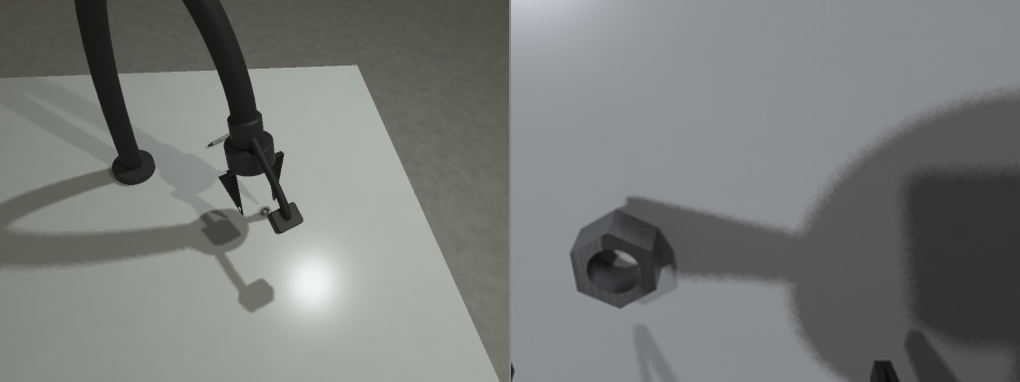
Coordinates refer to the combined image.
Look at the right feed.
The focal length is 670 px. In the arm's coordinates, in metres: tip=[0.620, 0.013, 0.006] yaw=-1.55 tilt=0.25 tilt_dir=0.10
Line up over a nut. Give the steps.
Nut: at (609, 275)
Spot straight below the gripper: (710, 231)
Offset right in the picture ≈ -0.024 m
Offset up in the picture ≈ -0.010 m
Picture right, in the arm's axes = (cos(yaw), sin(yaw)) = (cos(-1.55), sin(-1.55)) = (0.021, -1.000)
Picture up, in the arm's axes = (-sin(yaw), cos(yaw)) = (1.000, 0.021)
Move = offset right · picture right + offset up · picture up = -0.024 · (0.021, -1.000) + (-0.010) · (1.000, 0.021) = (-0.011, 0.024) m
New position = tip + move = (0.620, 0.013) + (-0.011, 0.024) = (0.609, 0.037) m
Distance to move = √((-0.011)² + 0.024²) = 0.026 m
Lined up before the move (within 0.02 m)? 0.026 ≥ 0.02, so no
